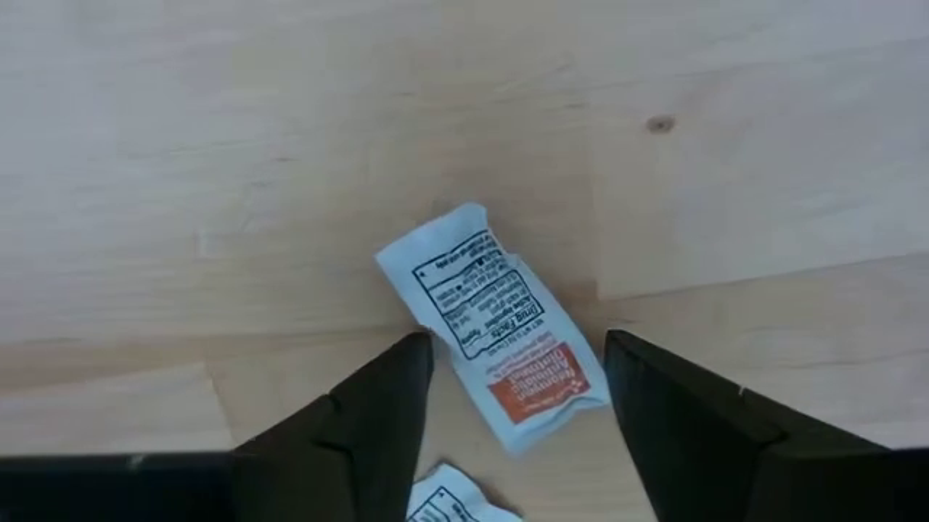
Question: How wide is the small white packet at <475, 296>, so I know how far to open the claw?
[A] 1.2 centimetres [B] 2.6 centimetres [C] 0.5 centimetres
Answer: [B]

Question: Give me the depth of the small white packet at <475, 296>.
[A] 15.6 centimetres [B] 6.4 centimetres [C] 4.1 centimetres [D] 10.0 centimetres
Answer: [D]

